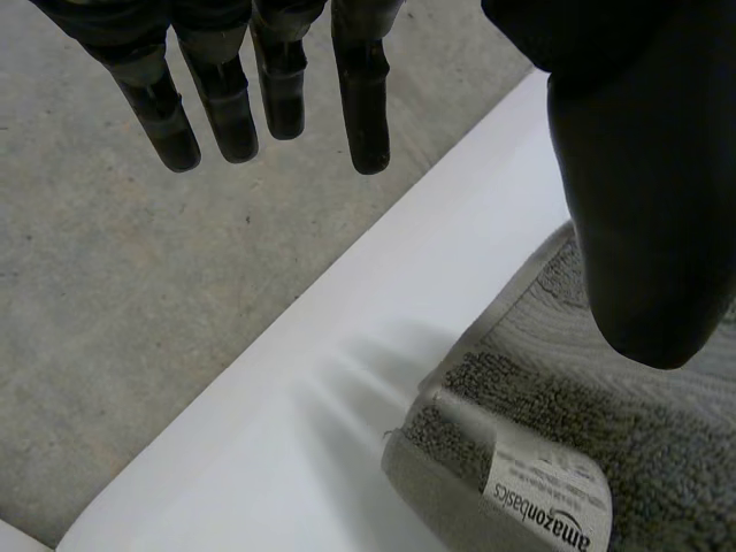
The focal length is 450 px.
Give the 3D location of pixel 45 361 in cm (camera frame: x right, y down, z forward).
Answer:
(-30.7, 7.8, 42.3)

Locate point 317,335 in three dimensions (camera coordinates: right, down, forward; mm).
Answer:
(-48, 52, 422)

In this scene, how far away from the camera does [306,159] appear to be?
50.4 centimetres

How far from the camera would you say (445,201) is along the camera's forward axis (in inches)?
18.14

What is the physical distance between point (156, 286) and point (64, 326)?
8.9 centimetres

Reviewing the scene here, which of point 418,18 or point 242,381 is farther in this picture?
point 418,18

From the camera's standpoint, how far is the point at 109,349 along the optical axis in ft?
1.458

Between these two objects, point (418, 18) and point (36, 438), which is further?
point (418, 18)

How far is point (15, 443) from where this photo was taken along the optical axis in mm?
421

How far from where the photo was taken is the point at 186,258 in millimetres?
465

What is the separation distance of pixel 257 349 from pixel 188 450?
0.116 metres

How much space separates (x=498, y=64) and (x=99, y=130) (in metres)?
0.480

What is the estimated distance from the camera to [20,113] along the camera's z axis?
1.302ft

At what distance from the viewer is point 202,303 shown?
0.475 metres

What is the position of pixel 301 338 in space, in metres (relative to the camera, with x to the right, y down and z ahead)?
(-0.065, 0.057, 0.435)

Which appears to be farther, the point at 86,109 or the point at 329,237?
the point at 329,237

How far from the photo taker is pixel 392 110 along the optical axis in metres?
0.540

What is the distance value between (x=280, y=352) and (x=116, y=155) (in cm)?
24.6

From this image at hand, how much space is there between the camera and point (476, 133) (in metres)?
0.554

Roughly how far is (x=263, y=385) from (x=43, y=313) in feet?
0.719

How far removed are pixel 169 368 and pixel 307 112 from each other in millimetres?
313
